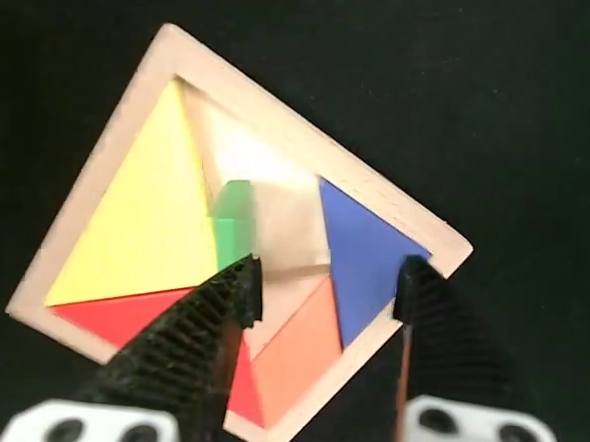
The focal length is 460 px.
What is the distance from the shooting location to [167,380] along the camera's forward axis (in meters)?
0.087

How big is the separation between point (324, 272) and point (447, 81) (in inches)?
3.16

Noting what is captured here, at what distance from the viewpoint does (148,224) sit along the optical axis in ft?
0.543

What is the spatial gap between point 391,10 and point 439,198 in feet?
0.218

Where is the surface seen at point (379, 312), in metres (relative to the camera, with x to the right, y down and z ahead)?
(0.033, 0.035, 0.177)

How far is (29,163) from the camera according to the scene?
16.0cm

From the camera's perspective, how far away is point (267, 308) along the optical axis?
0.177 m

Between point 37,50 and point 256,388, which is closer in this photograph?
point 37,50

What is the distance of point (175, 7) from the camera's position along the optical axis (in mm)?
143

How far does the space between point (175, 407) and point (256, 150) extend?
95 mm

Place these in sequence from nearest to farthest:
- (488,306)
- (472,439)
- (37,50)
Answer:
1. (472,439)
2. (37,50)
3. (488,306)

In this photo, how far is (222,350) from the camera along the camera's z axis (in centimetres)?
9.9

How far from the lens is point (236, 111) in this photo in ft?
0.497

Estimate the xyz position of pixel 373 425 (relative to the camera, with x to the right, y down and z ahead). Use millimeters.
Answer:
(34, 90, 204)

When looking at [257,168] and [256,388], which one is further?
[256,388]

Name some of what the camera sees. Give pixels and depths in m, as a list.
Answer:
- yellow triangle [142, 217]: 0.164 m
- red triangle [129, 314]: 0.178 m
- tray [299, 130]: 0.154 m
- blue triangle [359, 252]: 0.171 m

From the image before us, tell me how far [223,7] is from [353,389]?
15.6cm

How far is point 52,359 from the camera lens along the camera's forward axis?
0.189 meters
